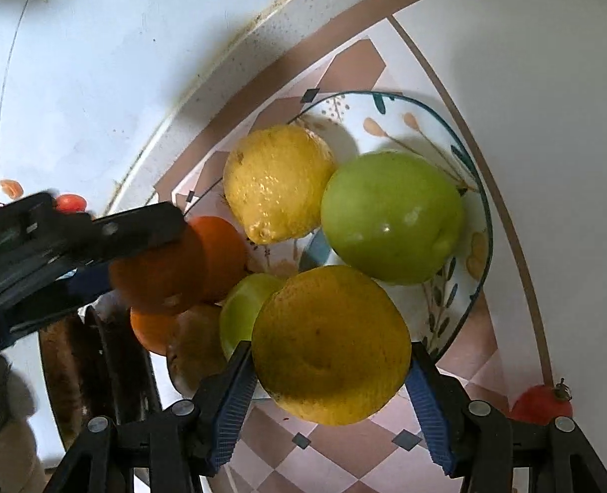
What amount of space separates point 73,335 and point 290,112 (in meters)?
0.395

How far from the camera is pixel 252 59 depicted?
0.233 meters

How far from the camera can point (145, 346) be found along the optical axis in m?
0.225

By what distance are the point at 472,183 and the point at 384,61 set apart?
118 millimetres

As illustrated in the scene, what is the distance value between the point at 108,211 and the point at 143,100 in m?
0.222

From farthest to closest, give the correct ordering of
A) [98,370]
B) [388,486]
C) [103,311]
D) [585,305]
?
[103,311]
[98,370]
[388,486]
[585,305]

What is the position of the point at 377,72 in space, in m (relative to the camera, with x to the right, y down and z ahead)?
(0.046, -0.116, 0.178)

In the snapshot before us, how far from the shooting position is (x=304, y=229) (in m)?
0.152

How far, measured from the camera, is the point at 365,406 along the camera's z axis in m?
0.091

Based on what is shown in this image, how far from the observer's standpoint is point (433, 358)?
0.115 meters

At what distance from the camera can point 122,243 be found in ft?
0.357

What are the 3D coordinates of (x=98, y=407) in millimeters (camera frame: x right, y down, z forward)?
(-292, 214, 315)

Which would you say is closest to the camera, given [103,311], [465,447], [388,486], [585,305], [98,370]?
[465,447]

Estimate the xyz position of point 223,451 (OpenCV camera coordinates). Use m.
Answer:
(-0.023, 0.054, 0.067)

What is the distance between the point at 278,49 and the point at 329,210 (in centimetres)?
19.3

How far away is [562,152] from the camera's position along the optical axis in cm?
10.5

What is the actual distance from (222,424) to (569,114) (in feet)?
0.645

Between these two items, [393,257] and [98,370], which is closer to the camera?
[393,257]

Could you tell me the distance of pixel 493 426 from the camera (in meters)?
0.056

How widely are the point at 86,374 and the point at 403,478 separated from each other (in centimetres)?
39.8

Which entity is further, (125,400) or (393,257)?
(125,400)

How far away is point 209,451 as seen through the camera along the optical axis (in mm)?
60

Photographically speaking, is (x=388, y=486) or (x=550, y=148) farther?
(x=388, y=486)
